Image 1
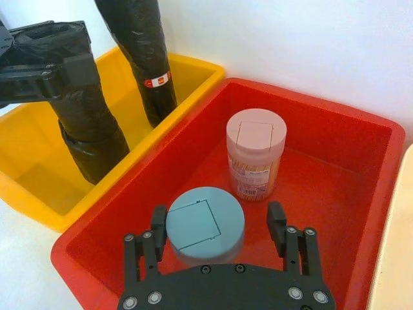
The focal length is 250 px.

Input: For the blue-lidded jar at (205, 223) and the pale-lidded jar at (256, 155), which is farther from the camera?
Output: the pale-lidded jar
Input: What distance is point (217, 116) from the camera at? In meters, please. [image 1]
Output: approx. 0.283 m
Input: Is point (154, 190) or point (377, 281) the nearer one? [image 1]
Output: point (377, 281)
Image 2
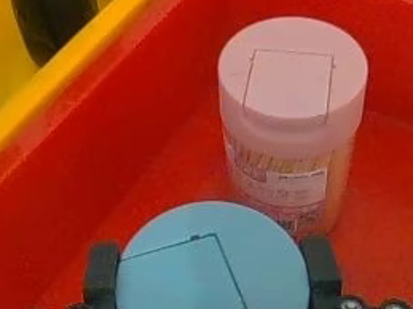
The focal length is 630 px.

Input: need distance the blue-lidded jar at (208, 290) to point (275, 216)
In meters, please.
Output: approx. 0.094 m
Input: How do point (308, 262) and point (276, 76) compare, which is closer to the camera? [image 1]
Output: point (308, 262)
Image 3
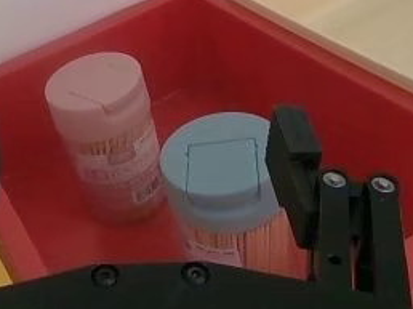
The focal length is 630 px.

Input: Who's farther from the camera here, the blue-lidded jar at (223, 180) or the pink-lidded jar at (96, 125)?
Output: the pink-lidded jar
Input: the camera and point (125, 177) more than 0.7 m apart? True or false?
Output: false
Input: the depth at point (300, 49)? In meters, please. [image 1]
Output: approx. 0.242 m
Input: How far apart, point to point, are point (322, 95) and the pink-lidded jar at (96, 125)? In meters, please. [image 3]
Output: approx. 0.115 m
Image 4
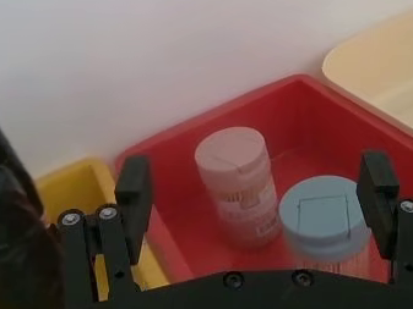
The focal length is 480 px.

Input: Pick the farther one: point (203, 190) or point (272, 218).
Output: point (203, 190)
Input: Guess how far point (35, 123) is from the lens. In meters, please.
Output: approx. 0.366 m
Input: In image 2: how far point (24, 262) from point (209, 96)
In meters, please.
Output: approx. 0.125 m
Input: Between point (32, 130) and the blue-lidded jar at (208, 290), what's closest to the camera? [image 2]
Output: the blue-lidded jar at (208, 290)
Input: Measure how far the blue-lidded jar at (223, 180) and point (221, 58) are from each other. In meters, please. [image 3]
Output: approx. 0.172 m
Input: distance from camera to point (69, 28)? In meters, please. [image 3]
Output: approx. 0.386 m
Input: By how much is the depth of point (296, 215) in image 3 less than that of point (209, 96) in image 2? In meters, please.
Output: 0.151 m
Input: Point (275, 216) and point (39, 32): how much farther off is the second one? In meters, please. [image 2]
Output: approx. 0.072 m
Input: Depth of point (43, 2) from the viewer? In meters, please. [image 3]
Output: approx. 0.368 m
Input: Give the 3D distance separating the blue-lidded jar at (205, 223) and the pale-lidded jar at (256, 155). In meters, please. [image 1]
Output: approx. 0.077 m
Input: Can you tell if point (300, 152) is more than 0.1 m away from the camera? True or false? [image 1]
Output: true
